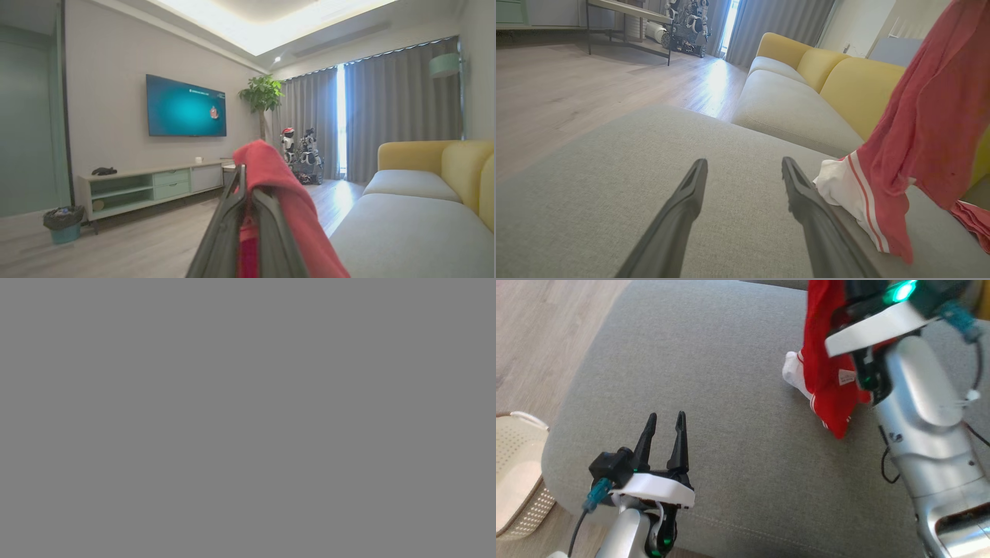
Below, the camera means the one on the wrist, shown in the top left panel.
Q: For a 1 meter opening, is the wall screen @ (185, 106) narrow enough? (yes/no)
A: yes
